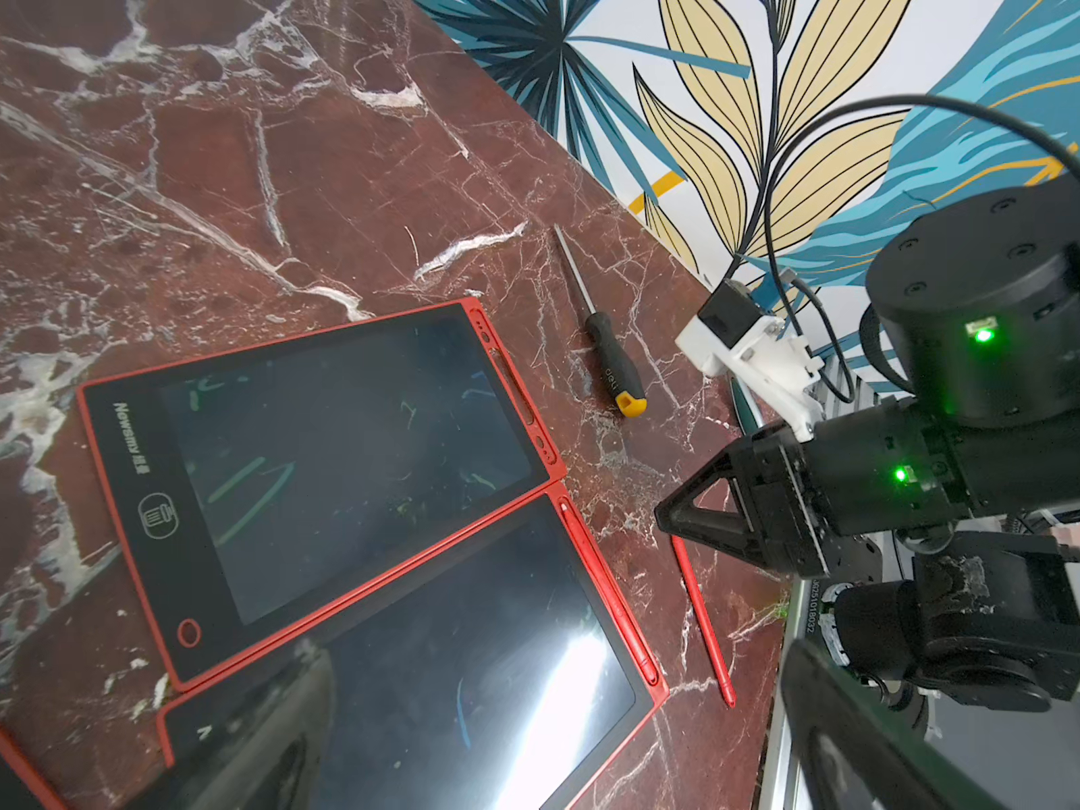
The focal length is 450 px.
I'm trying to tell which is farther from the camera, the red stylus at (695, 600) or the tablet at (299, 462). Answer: The red stylus.
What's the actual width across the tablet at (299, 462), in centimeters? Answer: 14.5 cm.
